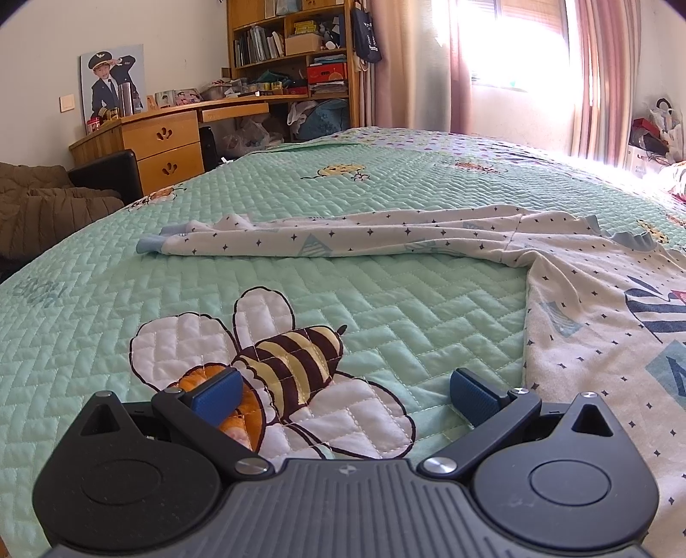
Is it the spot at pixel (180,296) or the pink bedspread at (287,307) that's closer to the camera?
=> Not in view.
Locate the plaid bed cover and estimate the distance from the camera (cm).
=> No plaid bed cover in this image.
Where in the image do you see a wooden bookshelf, and how far from the camera (in cm)?
=> (292,47), 172.3 cm
From the camera, how far is the spot at pixel (257,425)? Report lengths in cm. Digits only.
=> 12.4
Give me the depth of the spot at pixel (266,439). Report lengths in cm. Digits only.
=> 11.8
